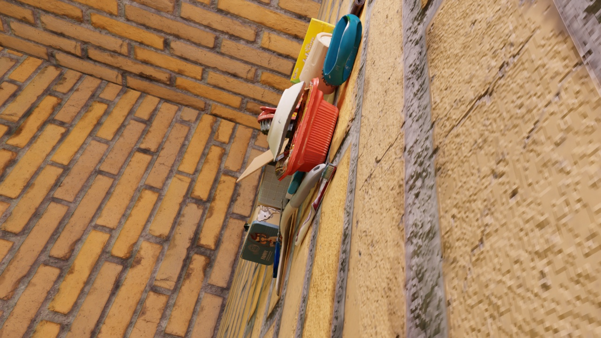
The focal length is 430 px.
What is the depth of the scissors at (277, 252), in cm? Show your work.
Edge pixels: (279, 232), (274, 278)
Actual size across the line of sight ≈ 10.0 cm
Size in the image = √((279 - 274)² + (278 - 232)²) = 46 px
Distance from the camera = focal length · actual size / size in the image = 430 · 10.0 / 46 = 93.5 cm
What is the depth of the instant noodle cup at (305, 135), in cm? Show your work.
Edge pixels: (318, 79), (279, 179)
Actual size across the line of sight ≈ 21.1 cm
Size in the image = √((318 - 279)² + (179 - 79)²) = 107 px
Distance from the camera = focal length · actual size / size in the image = 430 · 21.1 / 107 = 84.8 cm
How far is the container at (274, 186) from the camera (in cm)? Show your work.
Edge pixels: (273, 165), (264, 205)
Actual size across the line of sight ≈ 11.2 cm
Size in the image = √((273 - 264)² + (205 - 165)²) = 41 px
Distance from the camera = focal length · actual size / size in the image = 430 · 11.2 / 41 = 117.5 cm
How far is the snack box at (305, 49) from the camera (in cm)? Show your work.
Edge pixels: (317, 19), (295, 83)
Actual size across the line of sight ≈ 17.3 cm
Size in the image = √((317 - 295)² + (83 - 19)²) = 68 px
Distance from the camera = focal length · actual size / size in the image = 430 · 17.3 / 68 = 109.4 cm
